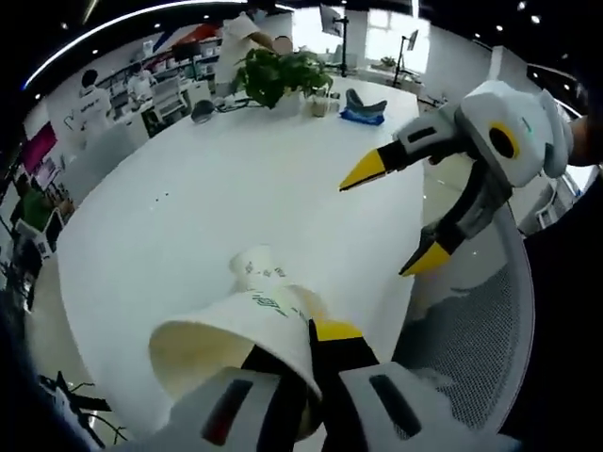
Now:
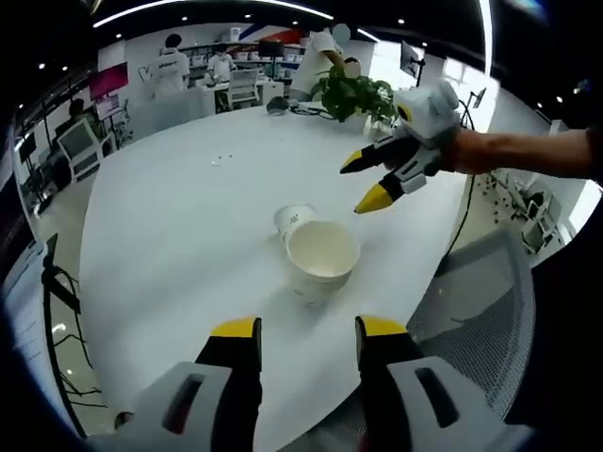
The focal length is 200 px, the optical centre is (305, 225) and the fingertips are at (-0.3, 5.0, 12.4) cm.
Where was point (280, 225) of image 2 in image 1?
[238, 274]
